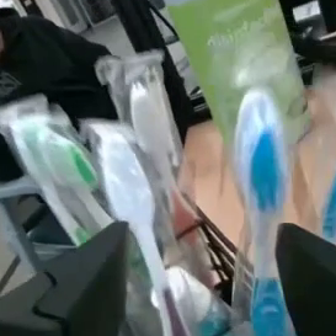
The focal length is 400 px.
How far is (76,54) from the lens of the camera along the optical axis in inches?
47.60

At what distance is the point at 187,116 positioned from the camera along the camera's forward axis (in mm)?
600

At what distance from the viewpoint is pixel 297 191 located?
0.374 metres

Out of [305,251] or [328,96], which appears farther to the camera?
[328,96]

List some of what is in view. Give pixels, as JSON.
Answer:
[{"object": "green-and-white toothbrush", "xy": [48, 158]}, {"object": "blue-and-white toothbrush", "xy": [260, 181]}]

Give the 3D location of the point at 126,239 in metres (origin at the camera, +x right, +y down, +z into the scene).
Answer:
(-0.010, 0.018, 0.099)

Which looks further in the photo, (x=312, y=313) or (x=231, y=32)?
(x=231, y=32)

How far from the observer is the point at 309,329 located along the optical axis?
86 millimetres

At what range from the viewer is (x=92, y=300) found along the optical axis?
7.3cm

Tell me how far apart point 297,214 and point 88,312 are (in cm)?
30.5

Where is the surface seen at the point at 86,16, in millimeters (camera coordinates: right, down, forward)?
(-977, -1817, 4795)

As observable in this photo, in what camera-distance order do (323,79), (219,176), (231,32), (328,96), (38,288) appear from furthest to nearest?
(323,79) > (328,96) > (219,176) > (231,32) > (38,288)

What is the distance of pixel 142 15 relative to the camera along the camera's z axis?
1.733 feet

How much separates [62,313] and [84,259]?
0.067 ft

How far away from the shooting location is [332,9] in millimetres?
916

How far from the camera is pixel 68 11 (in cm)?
474.1

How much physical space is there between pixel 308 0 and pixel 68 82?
0.682 metres

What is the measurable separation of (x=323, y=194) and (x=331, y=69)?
26.4 cm
